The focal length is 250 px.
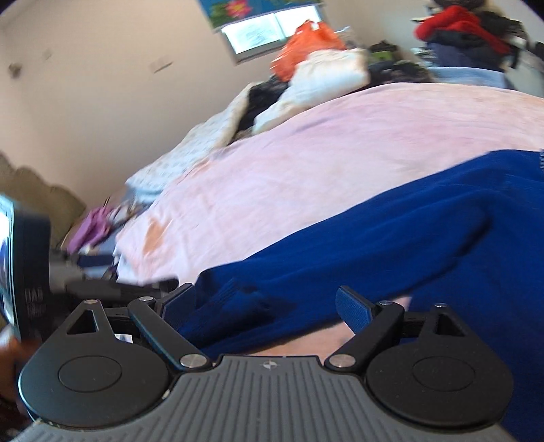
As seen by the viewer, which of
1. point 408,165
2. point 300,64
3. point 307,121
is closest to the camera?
point 408,165

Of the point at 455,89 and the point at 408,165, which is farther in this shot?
the point at 455,89

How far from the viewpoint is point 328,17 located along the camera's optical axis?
189.9 centimetres

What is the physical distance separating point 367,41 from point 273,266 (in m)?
3.022

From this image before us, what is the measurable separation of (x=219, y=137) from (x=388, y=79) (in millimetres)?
649

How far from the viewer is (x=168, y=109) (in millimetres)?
1773

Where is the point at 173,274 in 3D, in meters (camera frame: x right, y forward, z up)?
(-0.129, 0.315, -0.062)

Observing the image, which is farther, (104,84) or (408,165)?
(104,84)

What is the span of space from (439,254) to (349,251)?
85 millimetres

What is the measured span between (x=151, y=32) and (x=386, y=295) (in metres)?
2.344

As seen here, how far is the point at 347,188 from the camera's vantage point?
1.036 ft

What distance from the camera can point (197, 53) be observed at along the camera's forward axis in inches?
65.79

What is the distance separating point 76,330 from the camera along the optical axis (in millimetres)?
63

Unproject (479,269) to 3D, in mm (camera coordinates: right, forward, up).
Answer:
(163, 146, -32)

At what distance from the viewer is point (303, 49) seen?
2.985 feet

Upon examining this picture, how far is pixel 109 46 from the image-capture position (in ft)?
4.434

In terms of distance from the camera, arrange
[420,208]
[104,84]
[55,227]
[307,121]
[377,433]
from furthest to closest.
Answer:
1. [104,84]
2. [55,227]
3. [307,121]
4. [420,208]
5. [377,433]

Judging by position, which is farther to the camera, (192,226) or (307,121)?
(307,121)

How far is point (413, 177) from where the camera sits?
0.277 m

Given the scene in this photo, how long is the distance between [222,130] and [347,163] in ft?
2.239

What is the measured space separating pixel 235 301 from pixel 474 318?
19.1cm

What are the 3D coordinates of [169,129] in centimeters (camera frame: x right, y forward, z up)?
(-82.8, 184.1, 80.6)

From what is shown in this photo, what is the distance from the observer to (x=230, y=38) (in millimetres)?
1728
